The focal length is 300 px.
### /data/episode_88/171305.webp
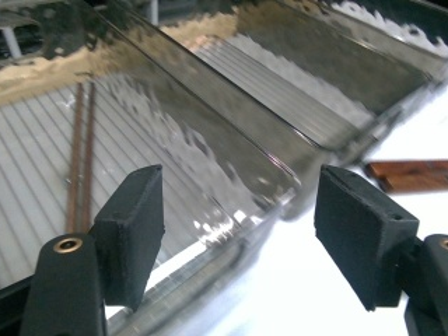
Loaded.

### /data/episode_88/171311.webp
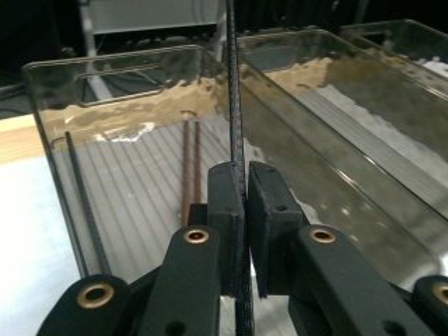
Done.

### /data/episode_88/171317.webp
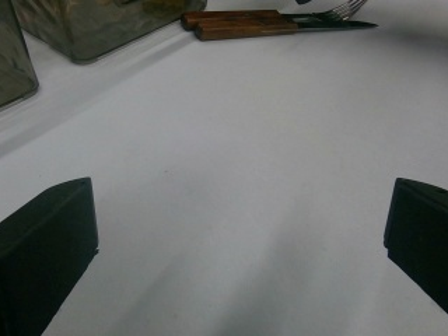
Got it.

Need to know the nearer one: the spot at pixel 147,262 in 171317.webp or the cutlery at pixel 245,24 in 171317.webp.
the spot at pixel 147,262 in 171317.webp

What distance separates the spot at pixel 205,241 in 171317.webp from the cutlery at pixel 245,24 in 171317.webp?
Somewhere around 20.4 centimeters.

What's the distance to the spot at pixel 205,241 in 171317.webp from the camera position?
Its depth is about 14.2 centimeters.

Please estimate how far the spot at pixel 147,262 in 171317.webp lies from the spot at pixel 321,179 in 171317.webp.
Straight line: 10.8 centimeters.

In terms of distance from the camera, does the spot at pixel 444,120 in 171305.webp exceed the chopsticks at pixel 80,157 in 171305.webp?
yes

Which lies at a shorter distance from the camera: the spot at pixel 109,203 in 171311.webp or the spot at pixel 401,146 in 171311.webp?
The spot at pixel 109,203 in 171311.webp.

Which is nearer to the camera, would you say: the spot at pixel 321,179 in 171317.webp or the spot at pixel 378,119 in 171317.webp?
The spot at pixel 321,179 in 171317.webp is the nearer one.

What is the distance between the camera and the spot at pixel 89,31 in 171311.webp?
The depth is 133.9 centimeters.

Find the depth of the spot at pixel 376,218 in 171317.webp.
It's 16.9 centimeters away.

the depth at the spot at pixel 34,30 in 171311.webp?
112.0 centimeters or so.

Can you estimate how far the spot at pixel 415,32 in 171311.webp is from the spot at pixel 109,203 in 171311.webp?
They're about 49.7 centimeters apart.

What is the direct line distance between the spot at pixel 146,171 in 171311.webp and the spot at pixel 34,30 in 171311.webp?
That's roughly 119.9 centimeters.

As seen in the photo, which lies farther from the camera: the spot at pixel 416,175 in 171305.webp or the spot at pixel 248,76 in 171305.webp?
That's the spot at pixel 248,76 in 171305.webp.

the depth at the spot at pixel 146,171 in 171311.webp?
I'd say 26.4 centimeters.

